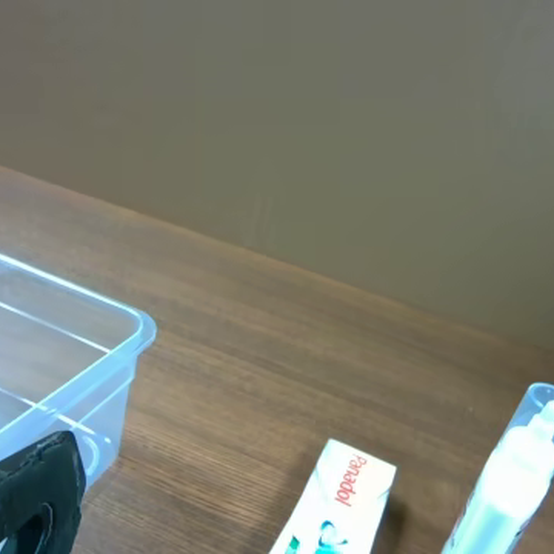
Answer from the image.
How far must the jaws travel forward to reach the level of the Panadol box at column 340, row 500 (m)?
0.144m
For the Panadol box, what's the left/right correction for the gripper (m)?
right by 0.002m
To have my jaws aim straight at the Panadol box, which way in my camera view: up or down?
down
